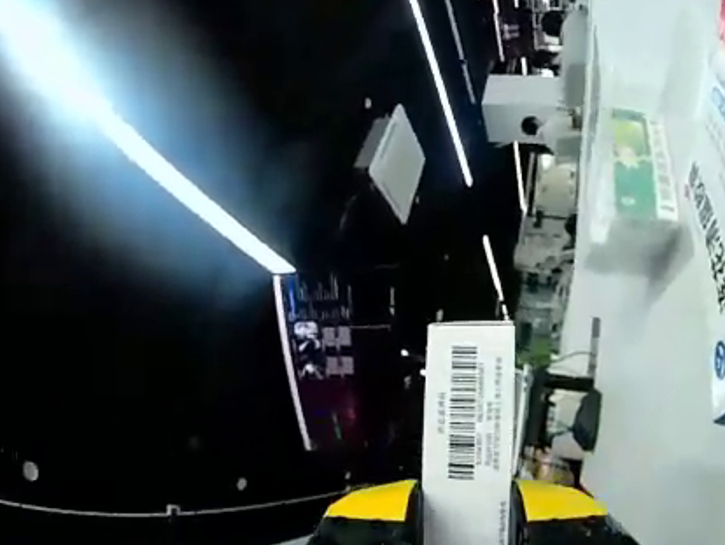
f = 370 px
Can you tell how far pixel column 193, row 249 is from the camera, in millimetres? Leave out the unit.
2208
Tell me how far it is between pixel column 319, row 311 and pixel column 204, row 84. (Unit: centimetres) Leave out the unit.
197.0
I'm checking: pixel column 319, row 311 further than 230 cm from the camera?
No.
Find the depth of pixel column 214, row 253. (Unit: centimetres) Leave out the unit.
233.7
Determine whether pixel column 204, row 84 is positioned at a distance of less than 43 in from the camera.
No.
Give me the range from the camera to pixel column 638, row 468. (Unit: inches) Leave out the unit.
8.1
